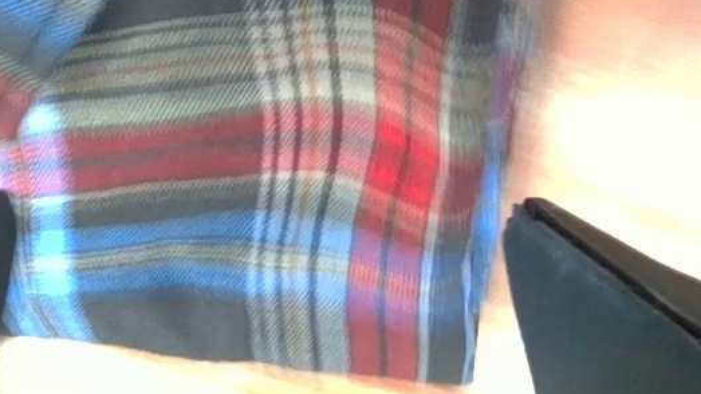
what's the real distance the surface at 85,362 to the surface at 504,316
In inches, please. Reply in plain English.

Around 6.1 in, point to point.

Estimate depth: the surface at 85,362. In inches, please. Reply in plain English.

That's 12.1 in.

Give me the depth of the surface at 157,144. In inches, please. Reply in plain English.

Roughly 8.4 in from the viewpoint.

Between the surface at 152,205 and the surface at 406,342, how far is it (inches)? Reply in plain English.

I'd say 3.1 in.

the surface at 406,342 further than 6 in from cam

Yes.

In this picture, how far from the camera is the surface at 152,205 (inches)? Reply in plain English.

Maybe 8.9 in.

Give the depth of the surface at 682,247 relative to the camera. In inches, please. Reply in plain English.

The depth is 8.2 in.

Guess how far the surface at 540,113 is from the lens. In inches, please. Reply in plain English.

Maybe 7.5 in.

